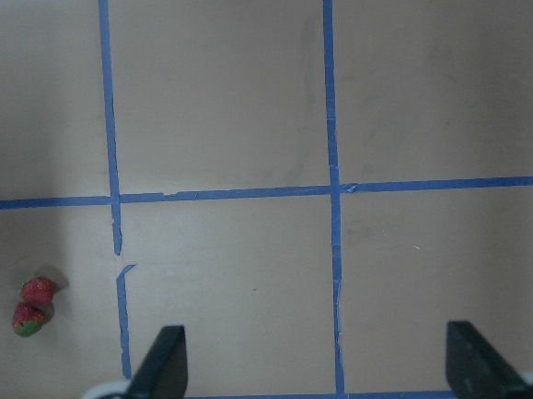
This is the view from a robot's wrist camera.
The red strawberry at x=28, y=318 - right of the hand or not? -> No.
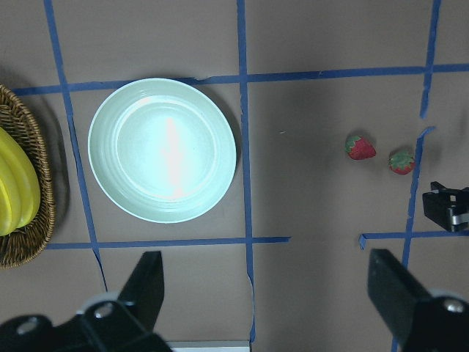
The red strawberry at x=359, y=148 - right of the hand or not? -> Yes.
